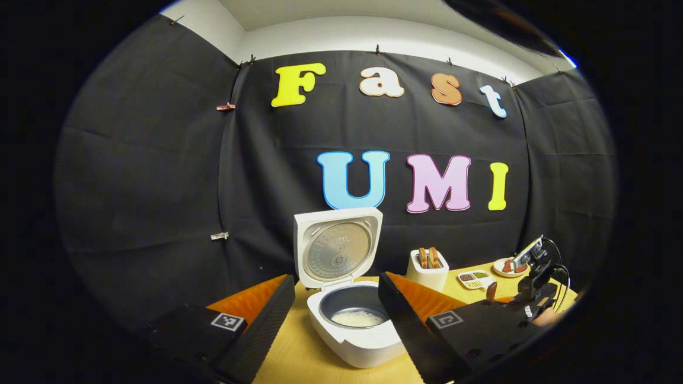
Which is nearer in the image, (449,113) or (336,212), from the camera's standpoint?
(336,212)

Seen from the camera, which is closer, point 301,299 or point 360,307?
point 360,307

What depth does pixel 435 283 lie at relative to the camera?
0.528m

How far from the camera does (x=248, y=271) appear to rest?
85.0cm

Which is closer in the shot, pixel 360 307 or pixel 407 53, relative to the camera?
pixel 360 307

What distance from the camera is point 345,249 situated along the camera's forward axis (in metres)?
0.487

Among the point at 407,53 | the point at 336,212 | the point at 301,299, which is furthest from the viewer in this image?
the point at 407,53

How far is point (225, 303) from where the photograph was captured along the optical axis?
0.275ft

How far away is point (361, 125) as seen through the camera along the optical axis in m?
0.848

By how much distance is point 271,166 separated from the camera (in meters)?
0.845

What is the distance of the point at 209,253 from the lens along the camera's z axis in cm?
70.0

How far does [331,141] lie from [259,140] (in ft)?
1.181

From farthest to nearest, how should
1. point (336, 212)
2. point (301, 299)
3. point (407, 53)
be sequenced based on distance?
point (407, 53)
point (301, 299)
point (336, 212)

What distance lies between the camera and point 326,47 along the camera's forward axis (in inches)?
33.10

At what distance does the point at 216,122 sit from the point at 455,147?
123.9 cm

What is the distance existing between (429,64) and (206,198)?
149.0cm

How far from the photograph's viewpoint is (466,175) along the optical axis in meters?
0.830

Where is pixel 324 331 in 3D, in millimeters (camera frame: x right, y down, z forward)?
(-32, 360, 318)

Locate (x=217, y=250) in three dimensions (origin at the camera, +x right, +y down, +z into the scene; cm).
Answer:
(-61.0, 33.6, 75.5)

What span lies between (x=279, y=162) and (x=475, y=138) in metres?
1.056

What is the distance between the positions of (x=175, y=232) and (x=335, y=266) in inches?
25.59

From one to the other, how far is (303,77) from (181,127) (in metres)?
0.688

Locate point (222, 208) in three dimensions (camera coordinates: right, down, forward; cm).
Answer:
(-59.4, 9.7, 81.7)
